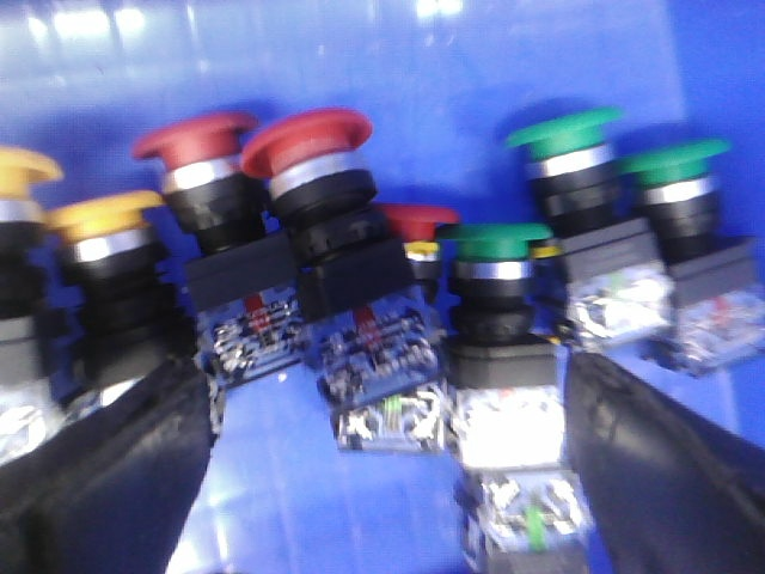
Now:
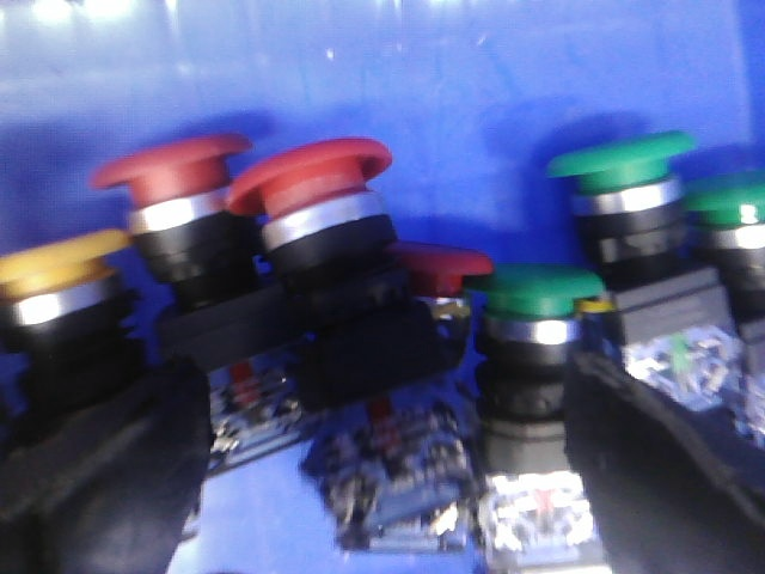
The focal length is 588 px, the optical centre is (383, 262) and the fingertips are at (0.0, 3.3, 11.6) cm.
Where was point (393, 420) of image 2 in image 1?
[374, 323]
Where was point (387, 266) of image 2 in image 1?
[368, 207]
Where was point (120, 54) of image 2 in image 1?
[150, 53]
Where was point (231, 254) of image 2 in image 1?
[244, 207]
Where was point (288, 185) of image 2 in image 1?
[289, 146]
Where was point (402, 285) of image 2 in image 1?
[380, 223]
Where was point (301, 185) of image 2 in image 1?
[299, 146]
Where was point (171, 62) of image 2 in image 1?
[192, 59]
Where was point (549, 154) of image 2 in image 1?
[507, 132]
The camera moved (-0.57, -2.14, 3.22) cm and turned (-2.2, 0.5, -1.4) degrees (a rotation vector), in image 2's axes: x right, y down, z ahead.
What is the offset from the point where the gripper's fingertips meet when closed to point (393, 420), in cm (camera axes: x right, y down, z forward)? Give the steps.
Match in image 1: (374, 323)
Lens distortion: small
Corrected for the turn = (374, 323) rotated by (2.2, -0.5, 1.4) degrees = (368, 300)
Parallax in y = 300 - 420 = -120 px
Pixels from centre = 300 - 262 = 38 px
Depth = (focal length × move down - pixels from centre × move ahead) / parallax = (588 × (-2.14) - 38 × 3.22) / (-120) = (-1258.32 - 122.36) / (-120) = -1380.68 / (-120) = 11.5 cm
Right of the camera = (x - centre x) × depth / focal length = (393 - 383) × 11.5 / 588 = 0.2 cm
Down from the camera = (y - centre y) × depth / focal length = (420 - 262) × 11.5 / 588 = 3.1 cm
Offset = (right, down, depth) - fingertips = (0.2, 3.1, 11.5) - (0.0, 3.3, 11.6) = (0.2, -0.2, -0.1) cm
Between the fingers? yes
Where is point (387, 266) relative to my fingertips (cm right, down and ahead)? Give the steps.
Match in image 1: (368, 207)
Lens distortion: small
Corrected for the turn = (368, 207) rotated by (2.2, -0.5, 1.4) degrees = (364, 184)
Parallax in y = 184 - 266 = -82 px
Pixels from centre = 184 - 262 = -78 px
Depth = (focal length × move down - pixels from centre × move ahead) / parallax = (588 × (-2.14) - (-78) × 3.22) / (-82) = (-1258.32 - (-251.16)) / (-82) = -1007.16 / (-82) = 12.3 cm
Right of the camera = (x - centre x) × depth / focal length = (387 - 383) × 12.3 / 588 = 0.1 cm
Down from the camera = (y - centre y) × depth / focal length = (266 - 262) × 12.3 / 588 = 0.1 cm
Offset = (right, down, depth) - fingertips = (0.1, 0.1, 12.3) - (0.0, 3.3, 11.6) = (0.1, -3.2, 0.7) cm
Between the fingers? no
